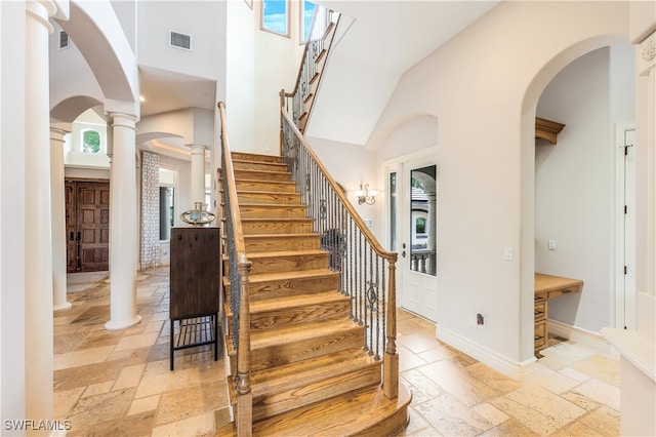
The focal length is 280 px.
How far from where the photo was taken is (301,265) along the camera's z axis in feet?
9.69

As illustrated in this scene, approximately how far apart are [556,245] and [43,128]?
4996 mm

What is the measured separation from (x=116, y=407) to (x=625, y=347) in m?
3.28

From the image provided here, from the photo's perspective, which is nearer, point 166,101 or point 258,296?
point 258,296

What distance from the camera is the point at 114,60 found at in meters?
3.03

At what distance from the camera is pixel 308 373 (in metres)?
2.06

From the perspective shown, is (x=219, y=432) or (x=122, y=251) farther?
(x=122, y=251)

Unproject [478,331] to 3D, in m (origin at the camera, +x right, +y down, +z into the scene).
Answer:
(1.60, 1.21, 3.00)

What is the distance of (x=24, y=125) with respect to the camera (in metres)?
1.35

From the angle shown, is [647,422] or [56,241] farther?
[56,241]

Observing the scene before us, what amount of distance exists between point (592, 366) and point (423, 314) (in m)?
1.89

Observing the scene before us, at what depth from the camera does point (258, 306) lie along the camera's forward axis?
94.1 inches

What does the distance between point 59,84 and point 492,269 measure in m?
6.46

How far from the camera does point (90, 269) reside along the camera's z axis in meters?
7.64

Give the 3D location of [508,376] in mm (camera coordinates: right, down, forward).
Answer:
(1708, 1495, 2660)

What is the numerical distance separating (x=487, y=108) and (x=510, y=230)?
4.12 feet

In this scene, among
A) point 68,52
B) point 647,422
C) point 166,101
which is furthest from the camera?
point 166,101

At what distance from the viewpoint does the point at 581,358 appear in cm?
296

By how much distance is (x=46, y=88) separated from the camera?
5.42 feet

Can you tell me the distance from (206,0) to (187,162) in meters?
5.42

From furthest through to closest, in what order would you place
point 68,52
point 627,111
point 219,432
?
point 68,52 > point 627,111 > point 219,432

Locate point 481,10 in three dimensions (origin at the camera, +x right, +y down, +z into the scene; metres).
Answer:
(1.55, -2.09, 2.84)

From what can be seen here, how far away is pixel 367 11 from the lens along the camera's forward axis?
2973 mm
